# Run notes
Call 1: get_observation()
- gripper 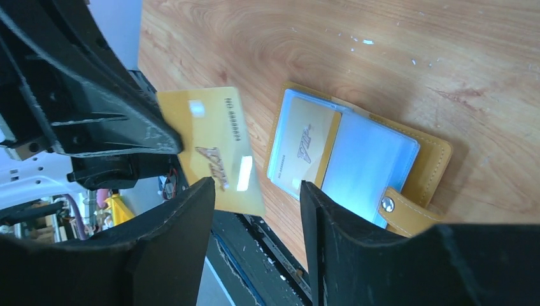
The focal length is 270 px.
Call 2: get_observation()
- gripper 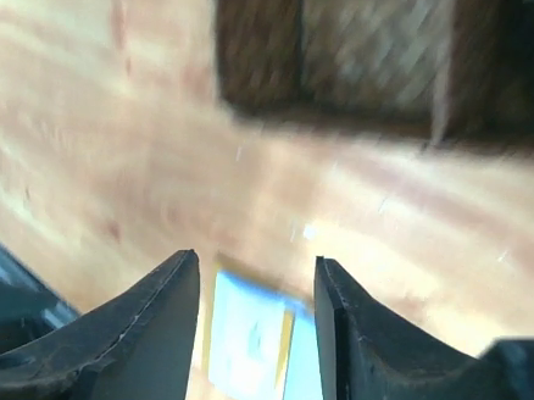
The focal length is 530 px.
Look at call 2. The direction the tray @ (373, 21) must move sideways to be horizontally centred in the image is left.
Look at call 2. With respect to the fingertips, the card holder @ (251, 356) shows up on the left side of the frame.
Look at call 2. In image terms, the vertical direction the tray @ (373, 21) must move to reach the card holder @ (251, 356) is down.
